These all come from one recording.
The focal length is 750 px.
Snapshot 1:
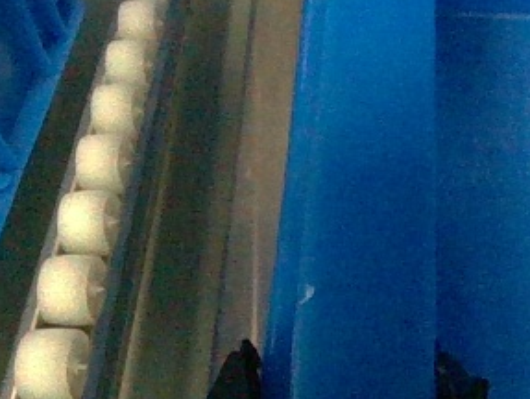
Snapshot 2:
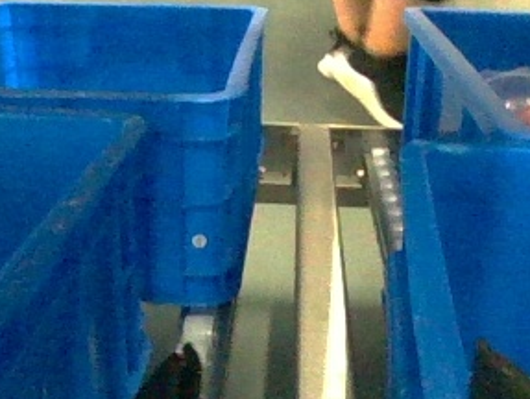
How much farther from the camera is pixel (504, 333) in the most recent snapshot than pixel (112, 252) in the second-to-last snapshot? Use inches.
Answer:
5.8
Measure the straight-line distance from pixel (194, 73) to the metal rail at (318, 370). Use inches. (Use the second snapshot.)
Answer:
19.8
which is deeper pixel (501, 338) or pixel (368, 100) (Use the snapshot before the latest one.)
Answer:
pixel (501, 338)
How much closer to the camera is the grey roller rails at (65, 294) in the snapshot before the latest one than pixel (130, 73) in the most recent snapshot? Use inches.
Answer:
24.1
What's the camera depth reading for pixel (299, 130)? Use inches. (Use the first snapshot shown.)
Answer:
3.7
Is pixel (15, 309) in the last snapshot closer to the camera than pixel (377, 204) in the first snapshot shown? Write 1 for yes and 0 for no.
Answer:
0
